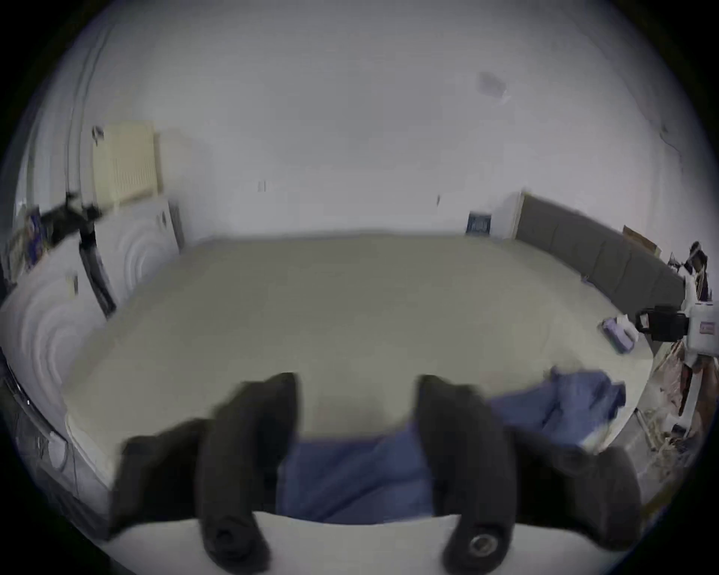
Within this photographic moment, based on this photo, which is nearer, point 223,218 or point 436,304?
point 436,304

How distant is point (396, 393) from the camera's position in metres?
0.32

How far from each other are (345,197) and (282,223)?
37.4cm

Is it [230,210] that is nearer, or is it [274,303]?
[274,303]

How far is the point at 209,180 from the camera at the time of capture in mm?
917

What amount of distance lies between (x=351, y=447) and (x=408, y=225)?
110.0cm

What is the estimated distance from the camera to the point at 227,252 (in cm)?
86.8

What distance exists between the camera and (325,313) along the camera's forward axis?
0.50m

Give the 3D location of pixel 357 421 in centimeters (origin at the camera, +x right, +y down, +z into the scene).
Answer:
(-0.3, 20.0, 27.9)

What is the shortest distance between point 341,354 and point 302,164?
38.30 inches

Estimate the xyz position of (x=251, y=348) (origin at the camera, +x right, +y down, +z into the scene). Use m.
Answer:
(-0.226, 0.125, 0.395)

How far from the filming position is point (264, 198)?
1.01m

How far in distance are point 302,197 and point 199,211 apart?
671 millimetres

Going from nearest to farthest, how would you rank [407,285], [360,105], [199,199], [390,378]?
[390,378] → [407,285] → [360,105] → [199,199]

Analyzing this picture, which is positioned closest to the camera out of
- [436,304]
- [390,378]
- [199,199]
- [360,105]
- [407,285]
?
[390,378]

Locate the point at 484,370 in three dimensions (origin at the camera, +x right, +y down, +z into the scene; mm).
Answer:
(243, 159, 348)

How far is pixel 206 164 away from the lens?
86.6cm

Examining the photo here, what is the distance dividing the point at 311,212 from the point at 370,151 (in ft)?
1.46

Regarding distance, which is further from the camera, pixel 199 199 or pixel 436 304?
pixel 199 199

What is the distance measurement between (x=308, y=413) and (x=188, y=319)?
441 millimetres

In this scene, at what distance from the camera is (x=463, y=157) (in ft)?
3.12

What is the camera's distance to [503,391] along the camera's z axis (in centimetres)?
30.3

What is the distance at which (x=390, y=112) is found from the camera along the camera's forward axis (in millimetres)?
825
